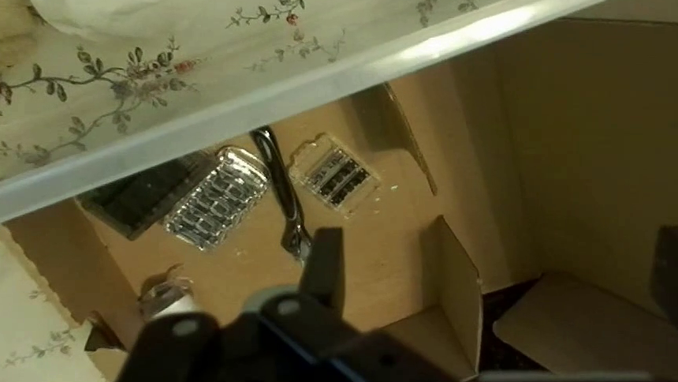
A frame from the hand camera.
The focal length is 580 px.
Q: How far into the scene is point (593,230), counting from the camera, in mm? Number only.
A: 446
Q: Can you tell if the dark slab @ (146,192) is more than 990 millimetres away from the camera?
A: No.
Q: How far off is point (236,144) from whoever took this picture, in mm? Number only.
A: 464
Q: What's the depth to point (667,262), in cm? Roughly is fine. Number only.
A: 15
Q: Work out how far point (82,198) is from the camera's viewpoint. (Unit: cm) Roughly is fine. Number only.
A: 46
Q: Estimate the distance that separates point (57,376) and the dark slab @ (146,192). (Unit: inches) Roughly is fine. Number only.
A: 8
